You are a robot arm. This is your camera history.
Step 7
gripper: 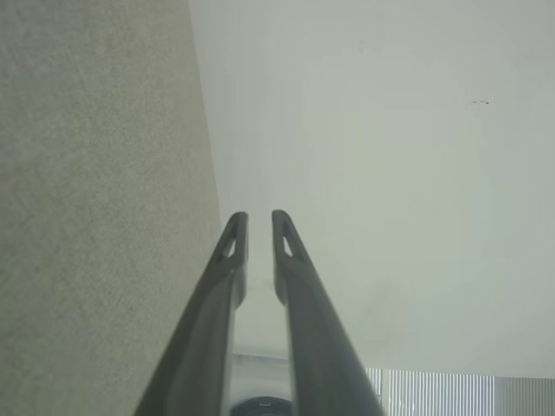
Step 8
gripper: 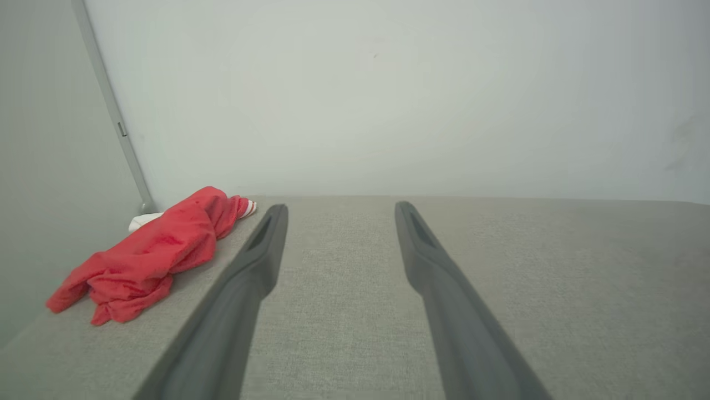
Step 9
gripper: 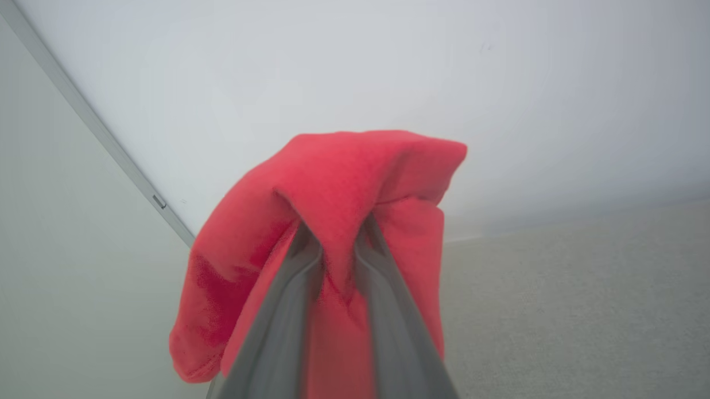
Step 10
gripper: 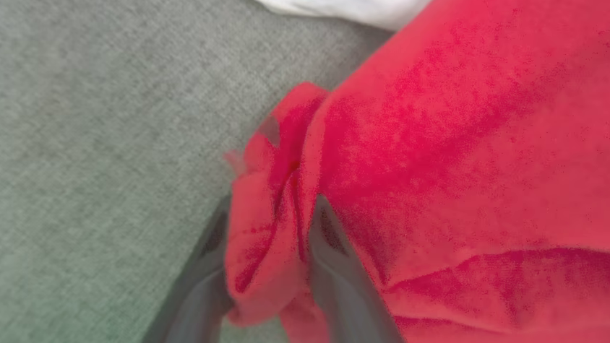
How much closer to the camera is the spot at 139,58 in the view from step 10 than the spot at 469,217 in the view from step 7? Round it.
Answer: 63 cm
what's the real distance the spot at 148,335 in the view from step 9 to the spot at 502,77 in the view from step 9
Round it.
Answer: roughly 72 cm
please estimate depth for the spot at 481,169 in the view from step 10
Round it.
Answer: roughly 11 cm
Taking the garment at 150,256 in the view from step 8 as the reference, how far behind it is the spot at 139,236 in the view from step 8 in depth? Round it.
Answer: roughly 6 cm
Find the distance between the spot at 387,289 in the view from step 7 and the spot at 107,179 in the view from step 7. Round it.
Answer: roughly 92 cm
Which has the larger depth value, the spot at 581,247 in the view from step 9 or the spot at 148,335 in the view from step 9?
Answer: the spot at 148,335 in the view from step 9
